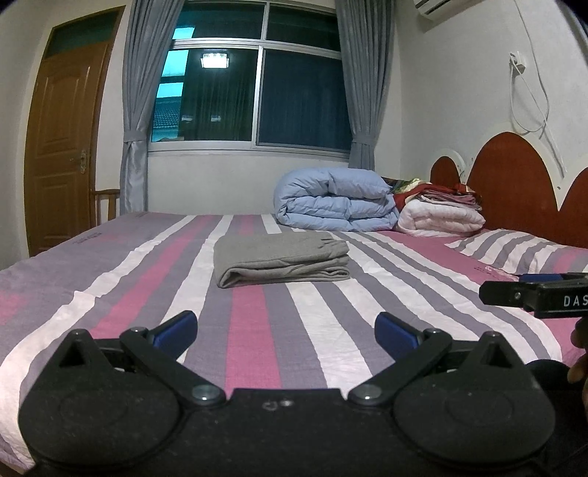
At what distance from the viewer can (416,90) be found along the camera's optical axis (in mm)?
1730

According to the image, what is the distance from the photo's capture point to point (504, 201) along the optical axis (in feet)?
3.387

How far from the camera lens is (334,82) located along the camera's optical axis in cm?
189.7

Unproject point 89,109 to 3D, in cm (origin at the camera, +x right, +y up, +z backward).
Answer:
(-151.4, 106.7, -144.4)

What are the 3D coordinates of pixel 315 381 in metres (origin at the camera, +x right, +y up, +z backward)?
(0.026, -0.133, -0.253)

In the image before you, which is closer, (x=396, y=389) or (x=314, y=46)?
(x=396, y=389)

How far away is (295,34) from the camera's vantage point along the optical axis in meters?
1.730

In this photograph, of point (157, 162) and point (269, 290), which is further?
point (157, 162)

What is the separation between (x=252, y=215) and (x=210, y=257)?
780 millimetres

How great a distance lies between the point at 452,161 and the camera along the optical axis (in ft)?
4.632

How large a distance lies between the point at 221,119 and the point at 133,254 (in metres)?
1.508

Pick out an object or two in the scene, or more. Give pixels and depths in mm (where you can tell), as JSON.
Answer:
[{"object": "curtained window", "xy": [254, 81]}, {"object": "striped pillow", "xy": [522, 250], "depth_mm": 669}, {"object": "wooden door", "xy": [63, 147]}, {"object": "headboard", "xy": [515, 176], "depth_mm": 948}, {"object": "striped bed", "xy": [147, 279], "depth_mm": 491}, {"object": "rolled light-blue duvet", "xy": [336, 202], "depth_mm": 1118}]

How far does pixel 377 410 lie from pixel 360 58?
92.83 inches

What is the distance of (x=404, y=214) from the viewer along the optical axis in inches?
44.86

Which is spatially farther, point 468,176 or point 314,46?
point 314,46

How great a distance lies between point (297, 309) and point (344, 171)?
0.851 m

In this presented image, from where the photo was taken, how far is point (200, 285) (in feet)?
1.596

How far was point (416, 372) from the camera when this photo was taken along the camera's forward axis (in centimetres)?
6.6
